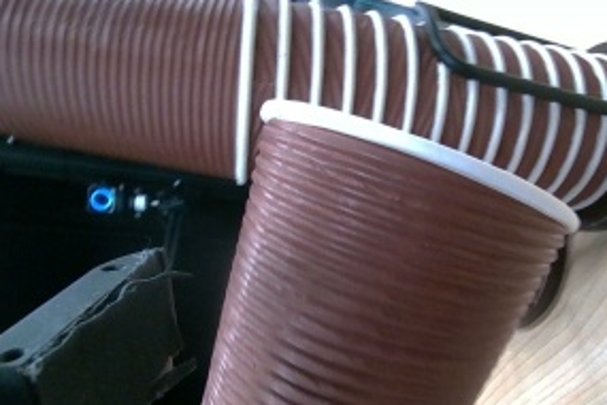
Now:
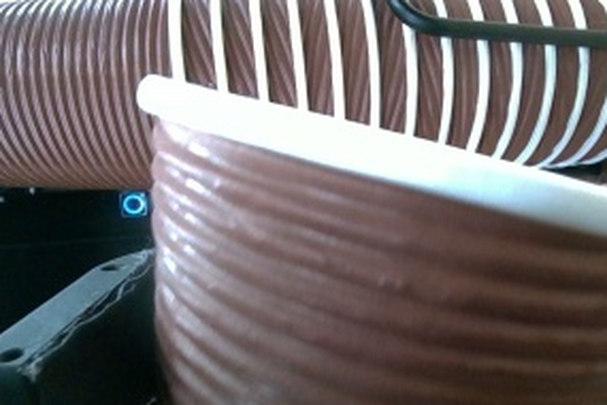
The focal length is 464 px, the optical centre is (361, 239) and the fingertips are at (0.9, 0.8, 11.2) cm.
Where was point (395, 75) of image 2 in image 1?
[427, 104]
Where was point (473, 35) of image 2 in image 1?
[495, 82]
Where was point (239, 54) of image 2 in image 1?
[300, 63]
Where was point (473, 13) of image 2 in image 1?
[497, 65]
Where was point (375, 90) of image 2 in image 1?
[409, 113]
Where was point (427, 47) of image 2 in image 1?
[456, 86]
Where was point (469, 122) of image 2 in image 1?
[481, 155]
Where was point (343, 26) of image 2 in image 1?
[390, 56]
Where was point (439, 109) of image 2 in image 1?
[459, 139]
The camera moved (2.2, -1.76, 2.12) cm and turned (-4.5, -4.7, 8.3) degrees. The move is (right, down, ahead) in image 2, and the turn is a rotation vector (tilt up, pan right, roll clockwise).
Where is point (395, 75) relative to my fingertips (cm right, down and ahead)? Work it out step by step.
Same point in image 1: (427, 104)
Lens distortion: small
With the camera's turn undone = (427, 104) rotated by (4.5, 4.7, -8.3) degrees = (445, 50)
Shift in x = 445 - 395 = 50 px
Pixels from centre = 445 - 361 = 84 px
Depth = (focal length × move right - pixels from centre × move ahead) / shift = (464 × 2.2 - 84 × 2.12) / 50 = (1020.8 - 178.08) / 50 = 842.72 / 50 = 16.9 cm
Right of the camera = (x - centre x) × depth / focal length = (395 - 361) × 16.9 / 464 = 1.2 cm
Down from the camera = (y - centre y) × depth / focal length = (75 - 239) × 16.9 / 464 = -6.0 cm
Offset = (right, down, depth) - fingertips = (1.2, -6.0, 16.9) - (0.9, 0.8, 11.2) = (0.3, -6.8, 5.7) cm
Is that point where the fingertips would close? no
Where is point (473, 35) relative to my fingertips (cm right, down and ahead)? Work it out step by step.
Same point in image 1: (495, 82)
Lens distortion: small
With the camera's turn undone = (495, 82) rotated by (4.5, 4.7, -8.3) degrees = (514, 14)
Shift in x = 514 - 473 = 41 px
Pixels from centre = 514 - 361 = 153 px
Depth = (focal length × move right - pixels from centre × move ahead) / shift = (464 × 2.2 - 153 × 2.12) / 41 = (1020.8 - 324.36) / 41 = 696.44 / 41 = 17.0 cm
Right of the camera = (x - centre x) × depth / focal length = (473 - 361) × 17.0 / 464 = 4.1 cm
Down from the camera = (y - centre y) × depth / focal length = (35 - 239) × 17.0 / 464 = -7.5 cm
Offset = (right, down, depth) - fingertips = (4.1, -7.5, 17.0) - (0.9, 0.8, 11.2) = (3.2, -8.3, 5.8) cm
Is that point where the fingertips would close? no
